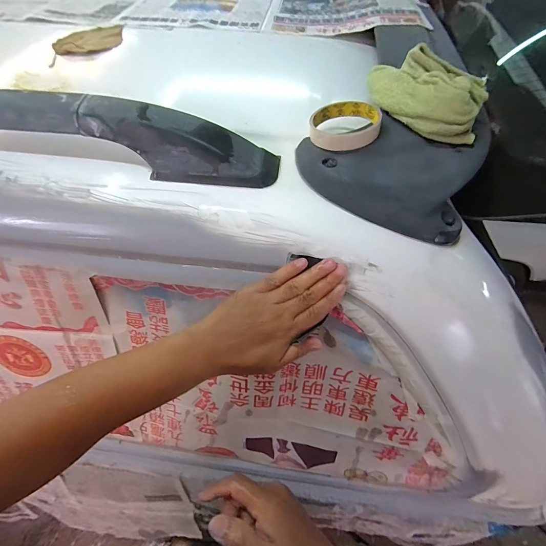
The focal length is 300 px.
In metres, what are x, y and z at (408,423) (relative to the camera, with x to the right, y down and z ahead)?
(0.204, 0.227, 0.459)

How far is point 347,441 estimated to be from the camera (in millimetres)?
515

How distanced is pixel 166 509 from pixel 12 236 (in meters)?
0.814

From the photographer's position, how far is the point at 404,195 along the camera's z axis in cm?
32.9

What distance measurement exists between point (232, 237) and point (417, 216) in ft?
0.682

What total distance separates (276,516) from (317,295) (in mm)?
222

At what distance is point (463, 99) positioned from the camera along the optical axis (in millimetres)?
321

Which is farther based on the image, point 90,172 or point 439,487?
point 439,487

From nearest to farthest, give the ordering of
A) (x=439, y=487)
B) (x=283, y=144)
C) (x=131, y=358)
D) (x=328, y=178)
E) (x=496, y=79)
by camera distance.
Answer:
1. (x=131, y=358)
2. (x=328, y=178)
3. (x=283, y=144)
4. (x=439, y=487)
5. (x=496, y=79)

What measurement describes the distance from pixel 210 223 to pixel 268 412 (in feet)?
1.086

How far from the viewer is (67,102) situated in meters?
0.358

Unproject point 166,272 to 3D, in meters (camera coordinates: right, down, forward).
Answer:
(-0.135, 0.000, 0.384)

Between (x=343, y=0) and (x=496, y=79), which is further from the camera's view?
(x=496, y=79)

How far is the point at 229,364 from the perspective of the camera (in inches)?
12.60

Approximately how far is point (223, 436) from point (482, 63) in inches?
86.92

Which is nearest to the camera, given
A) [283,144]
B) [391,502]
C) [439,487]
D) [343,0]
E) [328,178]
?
[328,178]

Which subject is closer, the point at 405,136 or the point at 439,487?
the point at 405,136

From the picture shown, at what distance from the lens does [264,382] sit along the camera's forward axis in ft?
1.515

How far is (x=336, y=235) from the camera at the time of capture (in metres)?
0.347

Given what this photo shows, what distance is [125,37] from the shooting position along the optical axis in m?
0.580

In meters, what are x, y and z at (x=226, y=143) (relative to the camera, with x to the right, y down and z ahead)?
(-0.055, -0.152, 0.358)

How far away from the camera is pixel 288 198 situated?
358mm

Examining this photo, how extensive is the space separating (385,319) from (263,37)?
571 mm
